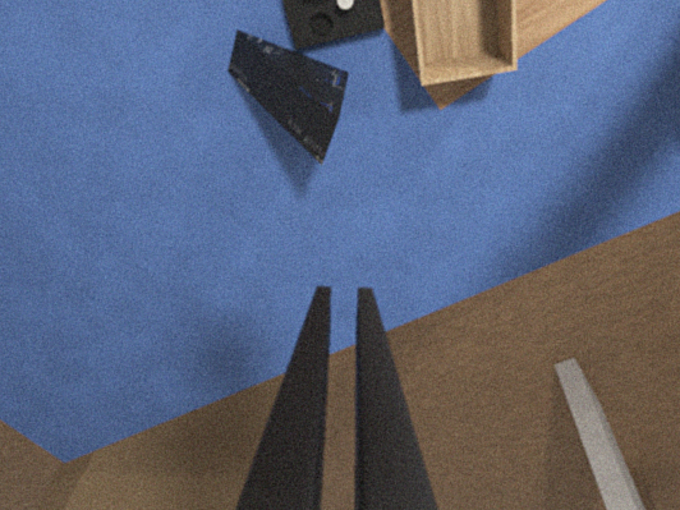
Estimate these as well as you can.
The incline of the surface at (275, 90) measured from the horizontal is 48°.
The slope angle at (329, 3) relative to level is 0°.
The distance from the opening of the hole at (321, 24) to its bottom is 11 millimeters.
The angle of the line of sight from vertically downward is 36°.
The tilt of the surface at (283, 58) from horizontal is 90°.
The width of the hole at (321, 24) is 21 millimeters.
